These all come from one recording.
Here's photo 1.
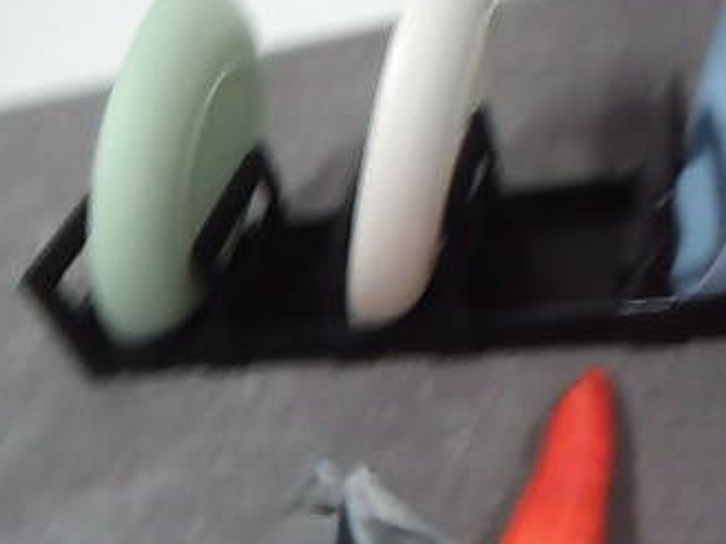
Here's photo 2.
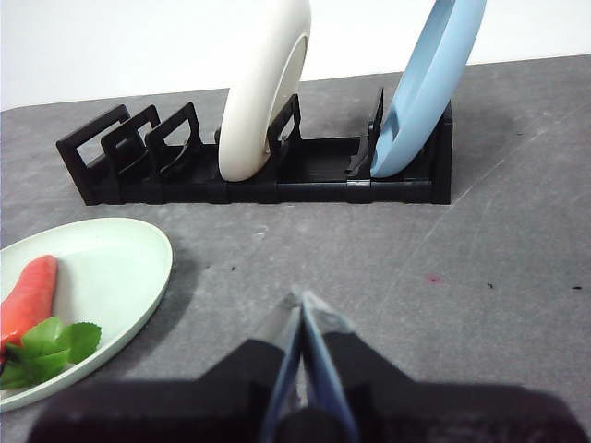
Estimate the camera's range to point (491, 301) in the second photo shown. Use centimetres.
That's 27.5 centimetres.
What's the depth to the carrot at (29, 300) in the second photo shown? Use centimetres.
Its depth is about 29.7 centimetres.
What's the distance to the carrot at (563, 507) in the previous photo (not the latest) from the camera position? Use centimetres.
Maybe 36.0 centimetres.
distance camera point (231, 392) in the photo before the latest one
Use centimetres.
The depth is 52.3 centimetres.
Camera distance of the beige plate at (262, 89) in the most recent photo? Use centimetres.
33.2 centimetres.
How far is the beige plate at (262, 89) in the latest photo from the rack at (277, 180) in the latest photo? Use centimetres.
Approximately 10.9 centimetres.
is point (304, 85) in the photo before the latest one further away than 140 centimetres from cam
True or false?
false
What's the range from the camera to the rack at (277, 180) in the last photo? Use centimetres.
Looks like 42.0 centimetres.
